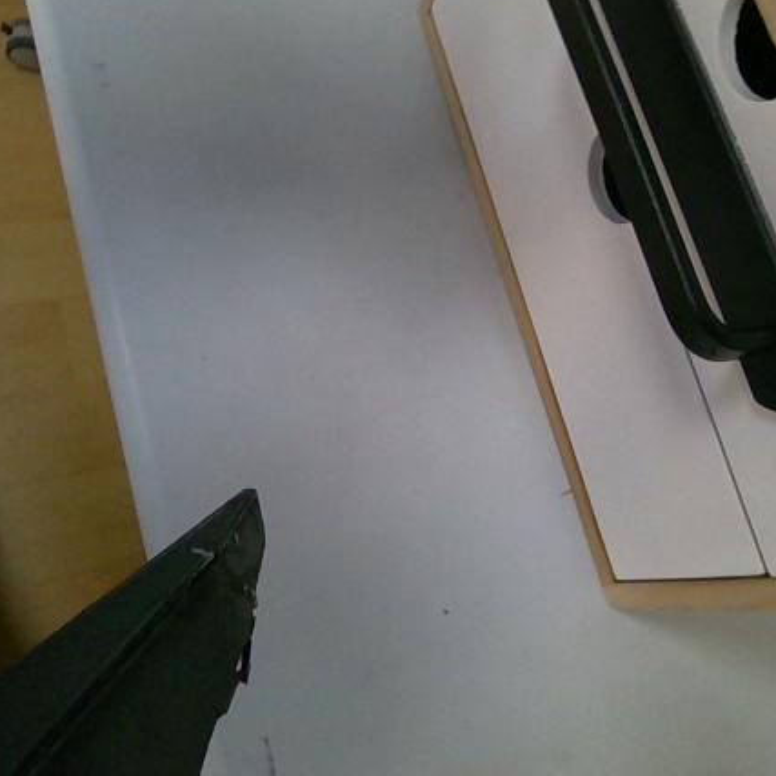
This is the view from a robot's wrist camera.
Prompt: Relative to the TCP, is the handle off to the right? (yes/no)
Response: Yes.

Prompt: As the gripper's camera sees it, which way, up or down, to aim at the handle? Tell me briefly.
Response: Needs to go up.

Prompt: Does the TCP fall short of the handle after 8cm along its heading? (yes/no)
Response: Yes.

